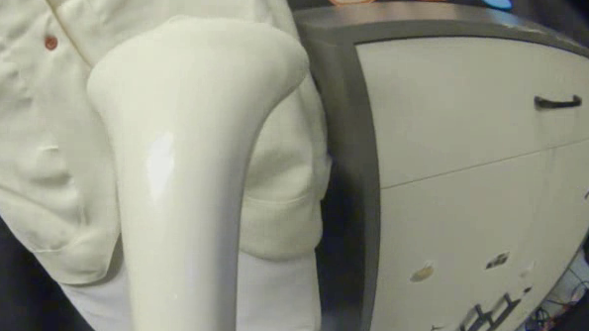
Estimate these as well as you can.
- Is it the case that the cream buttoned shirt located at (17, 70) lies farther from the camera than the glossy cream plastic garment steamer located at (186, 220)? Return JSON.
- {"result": true}
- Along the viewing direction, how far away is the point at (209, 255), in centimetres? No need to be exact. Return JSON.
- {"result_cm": 8}
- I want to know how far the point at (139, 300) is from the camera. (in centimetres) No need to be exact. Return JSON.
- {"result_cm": 8}
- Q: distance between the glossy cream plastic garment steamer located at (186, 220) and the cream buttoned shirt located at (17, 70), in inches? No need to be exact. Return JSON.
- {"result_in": 10}
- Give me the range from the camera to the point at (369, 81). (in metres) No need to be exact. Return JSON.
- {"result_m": 0.23}
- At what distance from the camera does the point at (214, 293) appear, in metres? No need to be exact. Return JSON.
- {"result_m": 0.08}
